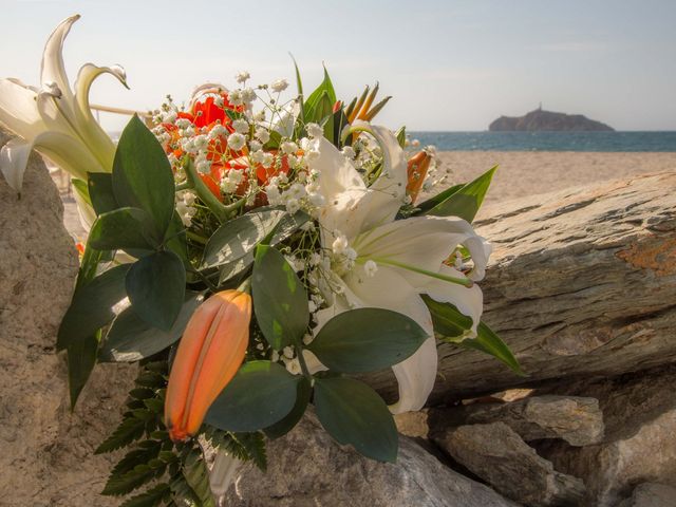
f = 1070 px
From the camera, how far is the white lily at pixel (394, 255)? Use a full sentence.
Measured from the camera, the white lily at pixel (394, 255) is 0.727 m away.

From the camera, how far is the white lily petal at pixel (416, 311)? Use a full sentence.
Measured from the camera, the white lily petal at pixel (416, 311) is 0.725 m away.

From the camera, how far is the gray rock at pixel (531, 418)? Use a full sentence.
Measured from the camera, the gray rock at pixel (531, 418) is 0.956 m away.

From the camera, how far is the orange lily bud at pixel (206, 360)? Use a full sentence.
Measured from the camera, the orange lily bud at pixel (206, 360) is 0.606 m away.

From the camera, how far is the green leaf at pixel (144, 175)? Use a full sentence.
Measured from the camera, the green leaf at pixel (144, 175) is 0.671 m away.

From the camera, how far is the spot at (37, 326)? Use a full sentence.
Measured from the camera, the spot at (37, 326) is 0.716 m away.

